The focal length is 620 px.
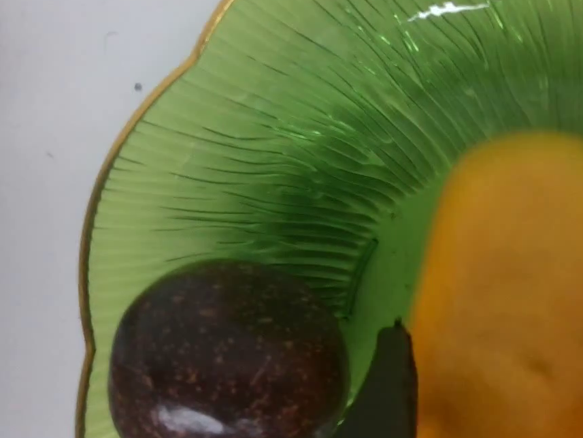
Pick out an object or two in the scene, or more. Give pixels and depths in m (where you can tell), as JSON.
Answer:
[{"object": "mango", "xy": [554, 295]}, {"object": "mangosteen", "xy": [228, 364], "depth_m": 0.155}]

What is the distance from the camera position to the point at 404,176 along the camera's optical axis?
203 millimetres

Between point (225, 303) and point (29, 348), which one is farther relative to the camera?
point (29, 348)

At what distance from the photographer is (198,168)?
0.192 m

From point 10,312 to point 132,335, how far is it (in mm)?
133

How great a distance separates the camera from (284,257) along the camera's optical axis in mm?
206

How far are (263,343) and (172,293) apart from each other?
0.027m

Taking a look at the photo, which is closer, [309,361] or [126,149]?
[309,361]

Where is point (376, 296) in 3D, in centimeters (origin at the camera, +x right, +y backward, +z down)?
(2.8, -20.3, 2.6)

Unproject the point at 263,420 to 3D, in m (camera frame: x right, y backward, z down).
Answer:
(-0.007, -0.156, 0.051)

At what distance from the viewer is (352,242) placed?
0.207 m

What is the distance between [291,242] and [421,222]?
0.143 feet

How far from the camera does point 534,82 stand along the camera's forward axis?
18.3 centimetres

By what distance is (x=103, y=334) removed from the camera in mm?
189

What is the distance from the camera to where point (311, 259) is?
0.207 meters

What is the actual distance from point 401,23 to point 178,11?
0.353ft

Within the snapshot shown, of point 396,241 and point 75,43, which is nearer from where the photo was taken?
point 396,241

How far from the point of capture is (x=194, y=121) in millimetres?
189
